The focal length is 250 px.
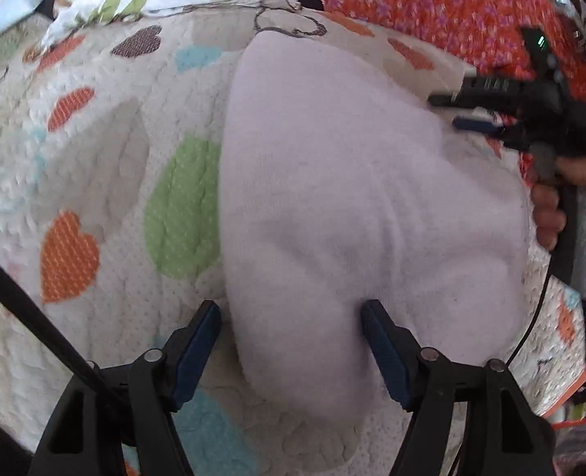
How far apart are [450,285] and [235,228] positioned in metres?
0.141

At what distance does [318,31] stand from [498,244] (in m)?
0.322

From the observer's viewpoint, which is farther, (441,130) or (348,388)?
(441,130)

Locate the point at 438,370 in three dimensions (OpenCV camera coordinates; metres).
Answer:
(0.046, 0.042, 0.061)

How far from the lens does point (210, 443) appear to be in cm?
9.4

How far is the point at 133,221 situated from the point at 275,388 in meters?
0.122

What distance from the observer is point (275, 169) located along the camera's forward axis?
13.0cm

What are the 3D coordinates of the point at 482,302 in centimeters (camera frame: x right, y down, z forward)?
(14.4, 4.9, 14.6)

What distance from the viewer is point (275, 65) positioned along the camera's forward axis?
0.549ft

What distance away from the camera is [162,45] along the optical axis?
0.192 metres

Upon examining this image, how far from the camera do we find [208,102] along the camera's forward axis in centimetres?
16.9

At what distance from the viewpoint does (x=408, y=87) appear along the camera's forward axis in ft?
0.804

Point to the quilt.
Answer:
[102,160]

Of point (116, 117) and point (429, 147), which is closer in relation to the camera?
point (116, 117)

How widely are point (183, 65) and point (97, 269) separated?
19.9 centimetres

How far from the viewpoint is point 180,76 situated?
177mm

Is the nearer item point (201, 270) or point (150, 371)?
point (150, 371)

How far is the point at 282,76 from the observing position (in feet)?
0.535
